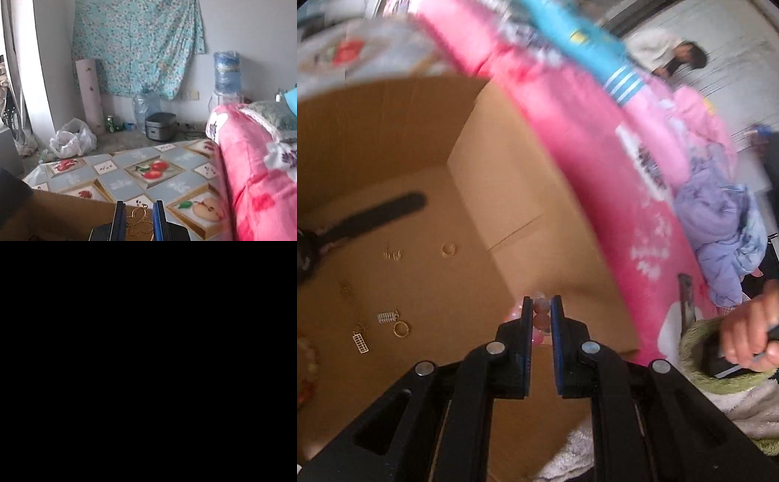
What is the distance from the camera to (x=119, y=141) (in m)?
2.025

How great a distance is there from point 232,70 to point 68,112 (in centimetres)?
163.1

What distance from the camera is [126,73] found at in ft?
7.266

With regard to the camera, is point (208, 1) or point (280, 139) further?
point (208, 1)

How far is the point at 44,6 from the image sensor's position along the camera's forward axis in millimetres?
1696

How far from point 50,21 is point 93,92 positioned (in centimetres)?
86.2

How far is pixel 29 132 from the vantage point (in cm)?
194.6

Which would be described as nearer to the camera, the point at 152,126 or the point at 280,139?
the point at 280,139

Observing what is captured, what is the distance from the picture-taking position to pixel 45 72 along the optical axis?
179.5 cm

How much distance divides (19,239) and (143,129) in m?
1.852

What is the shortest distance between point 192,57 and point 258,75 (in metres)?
0.684

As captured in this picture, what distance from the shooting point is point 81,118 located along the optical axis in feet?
7.492

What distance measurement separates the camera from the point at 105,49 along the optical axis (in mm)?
2168

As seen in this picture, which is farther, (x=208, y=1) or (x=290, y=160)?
(x=208, y=1)

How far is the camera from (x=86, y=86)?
2.097 metres

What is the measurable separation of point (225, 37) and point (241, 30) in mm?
178

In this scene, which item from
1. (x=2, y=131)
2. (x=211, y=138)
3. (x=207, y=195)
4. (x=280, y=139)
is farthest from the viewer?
(x=2, y=131)

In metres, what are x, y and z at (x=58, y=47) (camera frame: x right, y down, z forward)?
(-0.876, -0.751, 1.958)

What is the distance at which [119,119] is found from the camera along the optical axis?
2.363 meters

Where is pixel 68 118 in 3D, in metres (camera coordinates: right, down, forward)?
(-0.807, -0.035, 2.127)

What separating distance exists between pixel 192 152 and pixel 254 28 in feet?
5.964

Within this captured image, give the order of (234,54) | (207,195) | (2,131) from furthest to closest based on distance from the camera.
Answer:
1. (234,54)
2. (2,131)
3. (207,195)

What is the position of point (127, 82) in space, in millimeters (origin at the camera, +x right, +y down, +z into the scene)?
(-214, -394, 2242)
